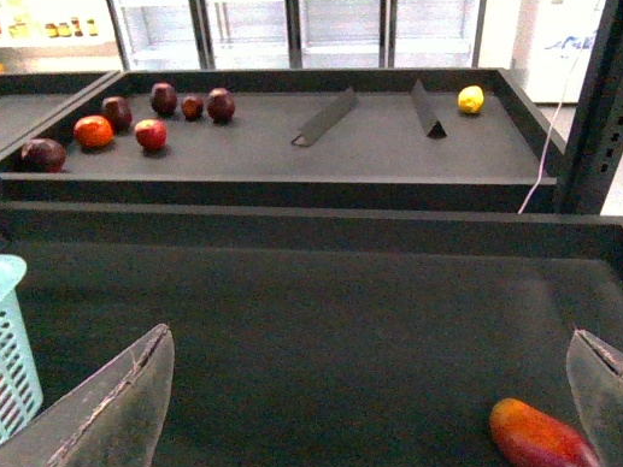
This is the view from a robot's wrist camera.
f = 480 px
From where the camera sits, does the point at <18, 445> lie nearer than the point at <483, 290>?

Yes

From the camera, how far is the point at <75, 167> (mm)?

About 1092 mm

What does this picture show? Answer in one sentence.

A robot gripper's view of dark shelf-like surfaces with several fruit-like objects on them, part of a pale basket at the left, and glass-fronted shelves in the background.

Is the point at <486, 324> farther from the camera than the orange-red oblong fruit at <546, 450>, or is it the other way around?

The point at <486, 324>

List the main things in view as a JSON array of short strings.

["gripper fingers", "orange-red oblong fruit", "pale basket", "dark purple round fruits", "orange fruit", "red fruit", "yellow fruit", "dark flat strips", "white cord", "dark shelf surfaces", "glass-fronted shelves"]

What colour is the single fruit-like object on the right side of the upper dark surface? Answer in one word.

Yellow

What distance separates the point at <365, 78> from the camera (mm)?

About 1455 mm

